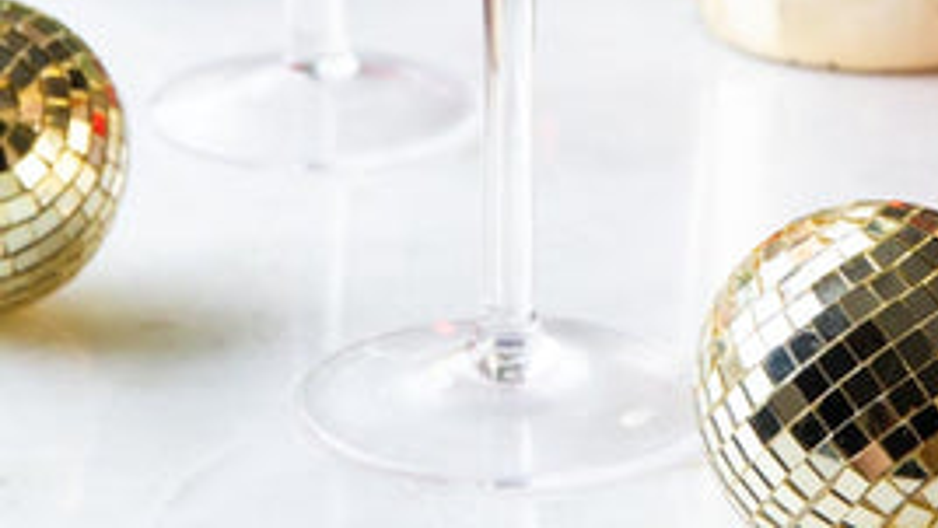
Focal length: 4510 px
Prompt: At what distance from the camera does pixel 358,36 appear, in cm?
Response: 106.2

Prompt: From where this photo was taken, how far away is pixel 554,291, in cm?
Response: 89.9

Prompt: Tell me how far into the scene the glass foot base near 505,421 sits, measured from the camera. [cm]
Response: 83.7

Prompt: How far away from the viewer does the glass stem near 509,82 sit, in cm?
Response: 84.2

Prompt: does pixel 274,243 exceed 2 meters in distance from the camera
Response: nope

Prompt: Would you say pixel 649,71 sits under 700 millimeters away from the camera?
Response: nope

